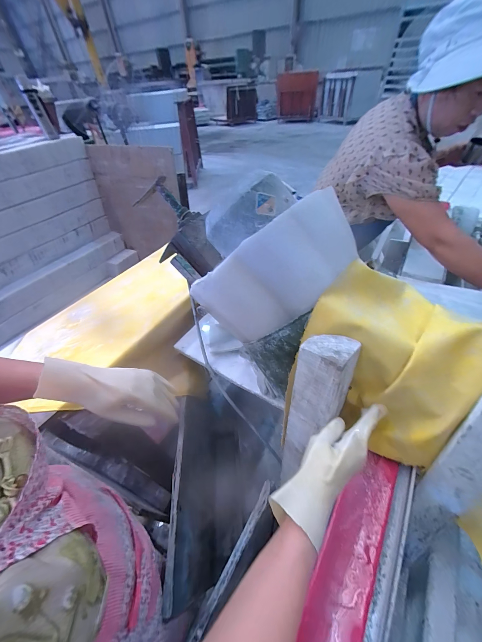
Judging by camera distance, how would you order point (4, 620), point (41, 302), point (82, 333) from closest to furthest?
point (4, 620) → point (82, 333) → point (41, 302)

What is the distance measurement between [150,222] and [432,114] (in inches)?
54.51

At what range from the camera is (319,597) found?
30.6 cm

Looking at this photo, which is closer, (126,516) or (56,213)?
(126,516)

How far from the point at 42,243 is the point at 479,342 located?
5.998 feet

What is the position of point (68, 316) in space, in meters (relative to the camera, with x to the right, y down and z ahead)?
(-0.529, -0.015, 0.739)

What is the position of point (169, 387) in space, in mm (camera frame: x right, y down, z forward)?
(-123, 115, 417)

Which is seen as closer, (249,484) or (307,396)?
(307,396)

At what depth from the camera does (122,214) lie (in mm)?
1555

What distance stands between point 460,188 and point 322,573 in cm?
219.0

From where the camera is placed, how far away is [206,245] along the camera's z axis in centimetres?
48.9

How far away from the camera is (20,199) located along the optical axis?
1.232 metres

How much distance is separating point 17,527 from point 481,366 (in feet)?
1.564

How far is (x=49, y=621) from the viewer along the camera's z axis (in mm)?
151

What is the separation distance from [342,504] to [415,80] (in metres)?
0.928

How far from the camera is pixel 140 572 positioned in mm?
353

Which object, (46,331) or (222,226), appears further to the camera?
(46,331)

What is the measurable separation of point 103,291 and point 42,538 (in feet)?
2.461

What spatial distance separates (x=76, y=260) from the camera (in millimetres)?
1495

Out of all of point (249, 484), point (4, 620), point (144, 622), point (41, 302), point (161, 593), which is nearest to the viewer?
point (4, 620)

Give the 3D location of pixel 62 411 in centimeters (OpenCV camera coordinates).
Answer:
(-37.2, 19.0, 50.3)

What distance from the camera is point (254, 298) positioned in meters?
0.381

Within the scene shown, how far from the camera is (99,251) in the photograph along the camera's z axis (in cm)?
158.2
